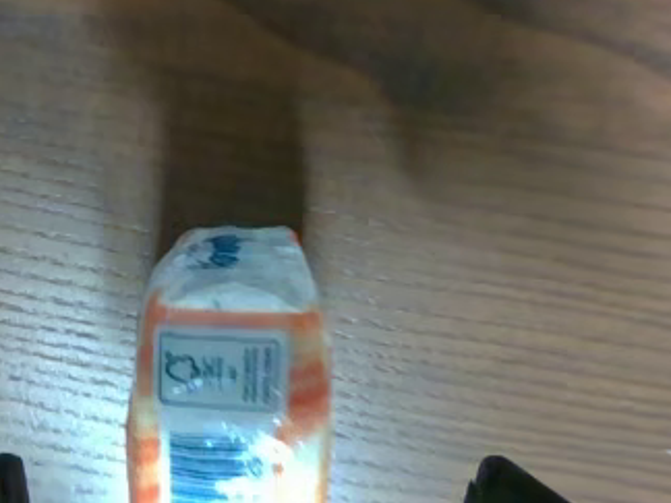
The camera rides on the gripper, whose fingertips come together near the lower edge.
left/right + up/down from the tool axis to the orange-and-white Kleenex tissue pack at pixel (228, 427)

Left: 1mm / up: 9mm

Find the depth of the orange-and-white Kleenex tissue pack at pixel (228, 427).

94mm

